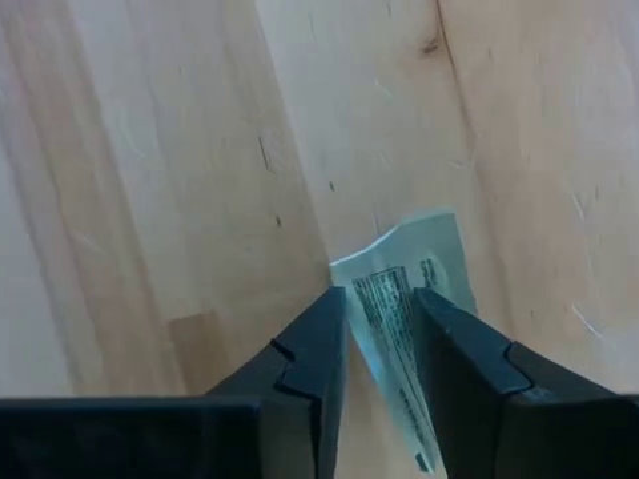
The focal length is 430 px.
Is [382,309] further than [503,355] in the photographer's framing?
Yes

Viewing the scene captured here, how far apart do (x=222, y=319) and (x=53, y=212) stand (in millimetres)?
49

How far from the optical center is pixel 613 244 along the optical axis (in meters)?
0.106

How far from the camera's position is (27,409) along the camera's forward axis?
0.035 metres

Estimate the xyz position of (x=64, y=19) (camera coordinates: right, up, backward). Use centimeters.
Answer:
(-6.2, 5.4, -10.8)

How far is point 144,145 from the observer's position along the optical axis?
109 millimetres

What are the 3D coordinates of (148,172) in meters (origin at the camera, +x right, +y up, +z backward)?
(-0.042, 0.017, -0.109)

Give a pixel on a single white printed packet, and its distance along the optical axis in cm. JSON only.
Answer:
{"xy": [406, 288], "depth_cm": 10.6}

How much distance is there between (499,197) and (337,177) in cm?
4.1

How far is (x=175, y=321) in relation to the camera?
0.110 m

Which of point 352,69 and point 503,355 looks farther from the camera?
point 352,69

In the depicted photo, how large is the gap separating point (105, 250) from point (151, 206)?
0.016 metres

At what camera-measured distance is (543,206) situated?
106 mm

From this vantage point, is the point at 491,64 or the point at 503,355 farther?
the point at 491,64

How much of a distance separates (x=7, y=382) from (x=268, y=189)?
0.263ft

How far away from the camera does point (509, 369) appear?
66mm

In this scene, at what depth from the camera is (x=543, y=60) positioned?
0.105m

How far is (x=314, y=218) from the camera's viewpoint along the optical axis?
0.355 ft
